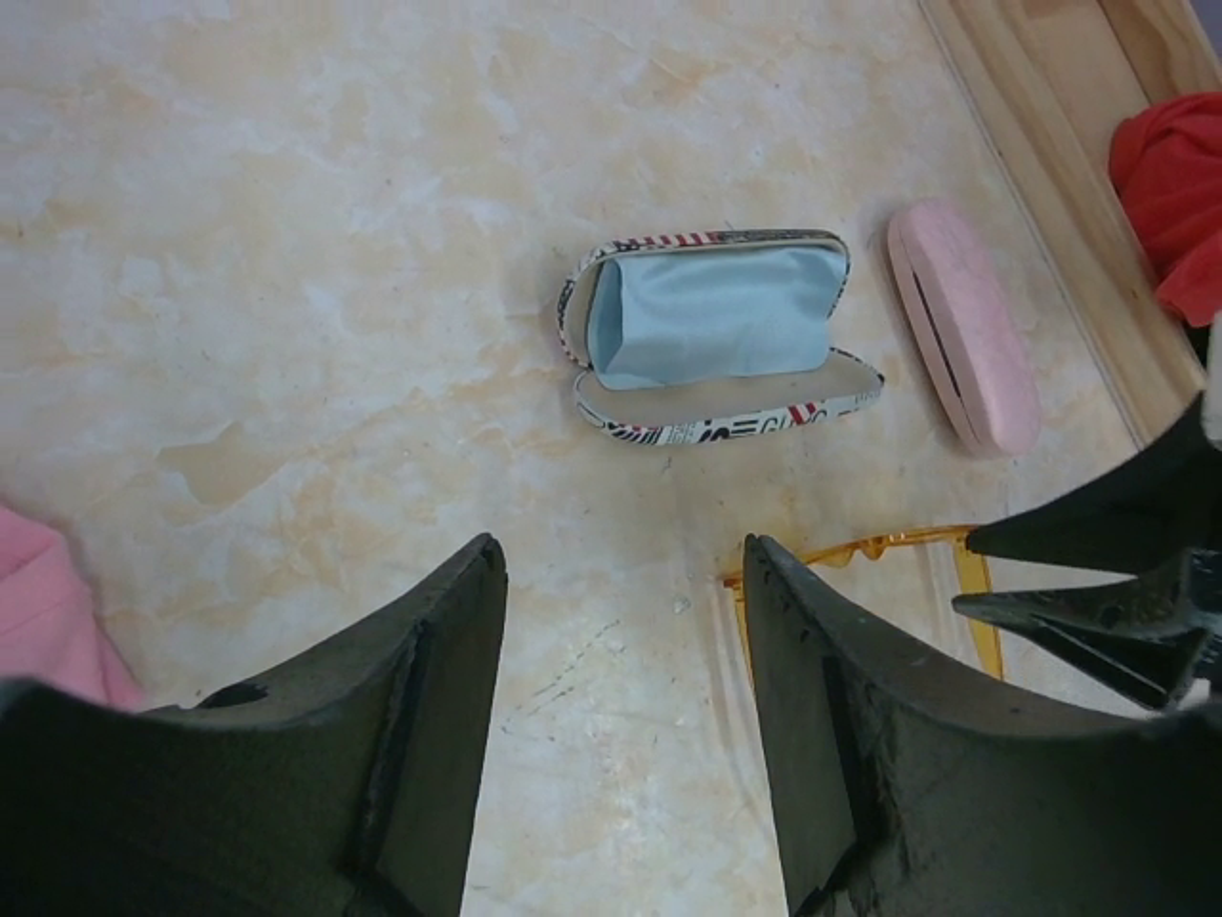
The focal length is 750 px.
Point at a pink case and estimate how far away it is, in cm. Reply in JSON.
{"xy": [969, 342], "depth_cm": 41.4}
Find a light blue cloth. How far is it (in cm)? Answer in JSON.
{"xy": [676, 319], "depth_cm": 33.7}
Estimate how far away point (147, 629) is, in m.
0.259
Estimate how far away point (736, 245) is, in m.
0.340
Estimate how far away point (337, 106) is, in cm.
32.9
